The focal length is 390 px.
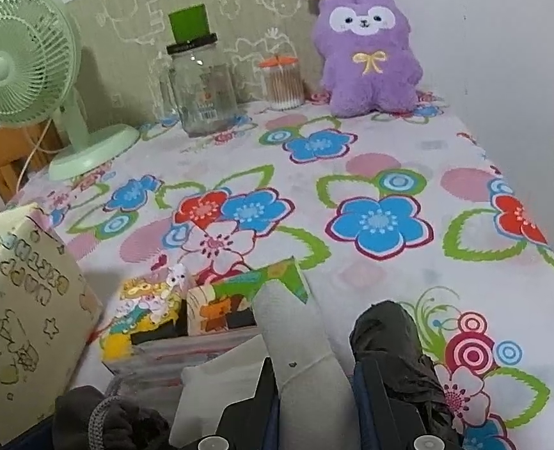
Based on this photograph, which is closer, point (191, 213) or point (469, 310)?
point (469, 310)

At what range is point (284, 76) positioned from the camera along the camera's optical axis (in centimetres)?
55.4

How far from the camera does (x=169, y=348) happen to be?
19.1 cm

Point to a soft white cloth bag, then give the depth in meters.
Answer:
(302,364), 0.101 meters

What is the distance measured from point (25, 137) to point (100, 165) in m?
0.30

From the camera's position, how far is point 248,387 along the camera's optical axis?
126 millimetres

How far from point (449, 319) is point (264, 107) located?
0.49 m

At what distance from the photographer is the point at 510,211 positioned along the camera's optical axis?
11.05 inches

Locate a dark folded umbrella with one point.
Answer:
(398,351)

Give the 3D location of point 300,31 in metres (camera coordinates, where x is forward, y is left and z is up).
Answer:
(0.593, -0.031, 0.319)

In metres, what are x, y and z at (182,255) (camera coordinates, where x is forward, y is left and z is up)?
(0.315, 0.078, -0.024)

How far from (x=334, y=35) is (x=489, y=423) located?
50.0cm

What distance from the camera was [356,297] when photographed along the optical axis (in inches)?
9.37

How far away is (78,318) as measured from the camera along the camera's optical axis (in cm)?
24.4

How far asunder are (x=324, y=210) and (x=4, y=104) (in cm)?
48.8

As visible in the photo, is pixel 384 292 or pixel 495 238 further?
pixel 495 238

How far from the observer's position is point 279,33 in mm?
599

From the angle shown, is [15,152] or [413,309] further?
[15,152]

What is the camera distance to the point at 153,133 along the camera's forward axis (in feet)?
2.09
